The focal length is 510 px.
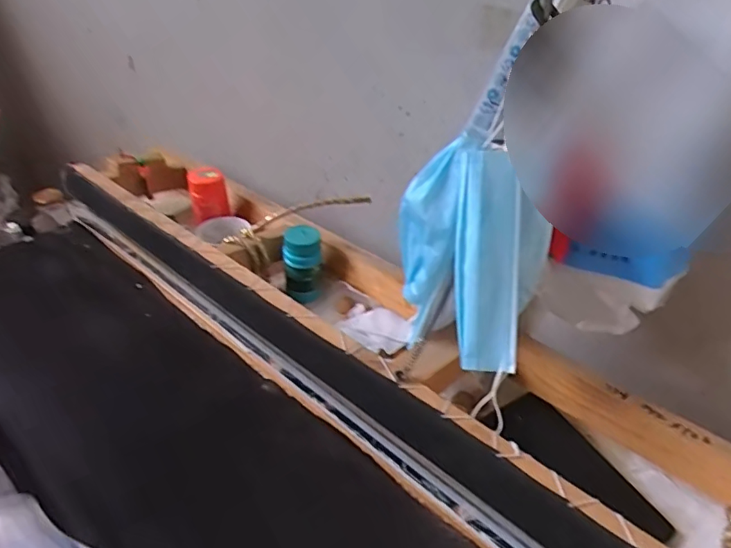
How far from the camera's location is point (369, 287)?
602mm

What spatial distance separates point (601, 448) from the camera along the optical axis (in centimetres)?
49.0

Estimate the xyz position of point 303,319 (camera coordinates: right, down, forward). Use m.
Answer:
(-0.060, 0.045, 0.498)

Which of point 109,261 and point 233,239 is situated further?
point 109,261

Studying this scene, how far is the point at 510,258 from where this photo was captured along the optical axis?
0.405m

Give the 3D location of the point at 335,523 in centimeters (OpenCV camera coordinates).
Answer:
(-2.9, 24.6, 50.6)

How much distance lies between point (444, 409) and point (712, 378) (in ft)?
1.088

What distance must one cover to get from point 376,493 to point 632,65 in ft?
1.425

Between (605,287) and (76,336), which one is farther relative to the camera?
(76,336)

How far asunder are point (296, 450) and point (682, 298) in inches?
16.77

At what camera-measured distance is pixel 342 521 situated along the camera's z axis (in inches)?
19.90

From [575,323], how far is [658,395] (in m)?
0.178

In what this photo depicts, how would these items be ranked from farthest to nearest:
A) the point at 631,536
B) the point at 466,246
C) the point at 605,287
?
1. the point at 605,287
2. the point at 466,246
3. the point at 631,536

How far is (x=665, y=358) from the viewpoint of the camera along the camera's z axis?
1.852 ft

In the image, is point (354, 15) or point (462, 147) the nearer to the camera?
point (462, 147)

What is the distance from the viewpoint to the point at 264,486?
0.504m

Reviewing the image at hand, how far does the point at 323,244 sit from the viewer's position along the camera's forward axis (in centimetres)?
63.8

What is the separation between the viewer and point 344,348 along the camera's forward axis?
1.511 feet

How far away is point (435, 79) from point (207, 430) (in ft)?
2.395

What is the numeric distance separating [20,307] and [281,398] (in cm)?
37.3

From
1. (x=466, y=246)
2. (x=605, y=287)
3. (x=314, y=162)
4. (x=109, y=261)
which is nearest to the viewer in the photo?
(x=466, y=246)

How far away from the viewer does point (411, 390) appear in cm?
43.0

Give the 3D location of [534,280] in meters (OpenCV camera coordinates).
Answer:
(0.145, 0.006, 0.441)
